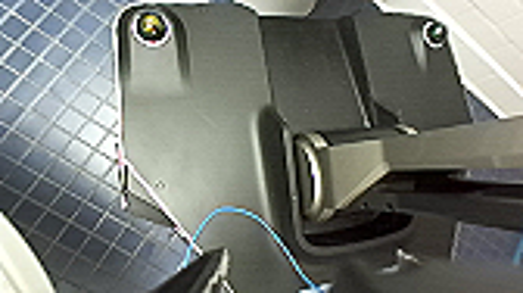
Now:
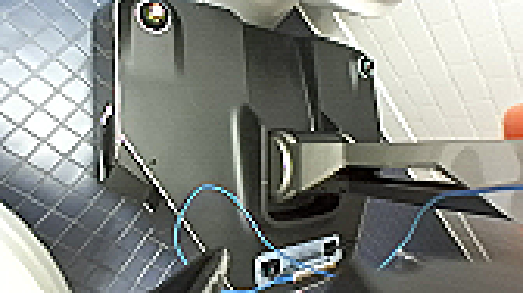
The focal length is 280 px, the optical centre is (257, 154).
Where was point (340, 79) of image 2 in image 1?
[399, 57]
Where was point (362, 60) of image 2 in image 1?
[429, 28]
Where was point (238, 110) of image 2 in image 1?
[257, 115]
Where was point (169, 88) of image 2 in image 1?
[175, 102]
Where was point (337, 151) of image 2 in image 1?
[375, 152]
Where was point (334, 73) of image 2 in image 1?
[389, 50]
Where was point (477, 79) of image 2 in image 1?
out of view
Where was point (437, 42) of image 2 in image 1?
out of view
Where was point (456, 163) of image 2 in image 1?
out of view
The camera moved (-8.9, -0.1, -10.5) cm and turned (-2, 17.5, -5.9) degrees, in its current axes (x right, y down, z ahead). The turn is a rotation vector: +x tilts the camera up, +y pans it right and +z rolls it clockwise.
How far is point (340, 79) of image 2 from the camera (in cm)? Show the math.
In image 1: (399, 57)
Lens distortion: small
With the camera's turn undone = (399, 57) rotated by (2, -17.5, 5.9) degrees = (313, 66)
Disparity in x = 313 - 340 = -27 px
Pixels from centre = 313 - 257 = 56 px
Depth = (focal length · move right - pixels from centre · move ahead) / disparity = (280 · (-8.9) - 56 · (-10.5)) / (-27) = (-2492 - (-588)) / (-27) = -1904 / (-27) = 70.5 cm
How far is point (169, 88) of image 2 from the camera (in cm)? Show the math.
In image 1: (175, 102)
Lens distortion: small
With the camera's turn undone = (175, 102) rotated by (2, -17.5, 5.9) degrees = (76, 69)
Disparity in x = 76 - 169 = -93 px
Pixels from centre = 76 - 257 = -181 px
Depth = (focal length · move right - pixels from centre · move ahead) / disparity = (280 · (-8.9) - (-181) · (-10.5)) / (-93) = (-2492 - 1900.5) / (-93) = -4392.5 / (-93) = 47.2 cm
